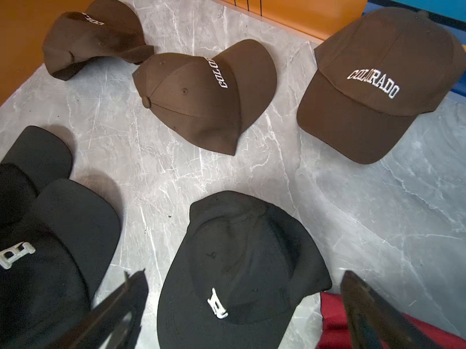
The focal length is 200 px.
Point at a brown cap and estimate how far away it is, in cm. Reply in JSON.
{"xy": [392, 63], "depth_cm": 25.9}
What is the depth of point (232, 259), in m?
0.20
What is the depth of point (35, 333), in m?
0.25
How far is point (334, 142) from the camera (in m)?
0.28
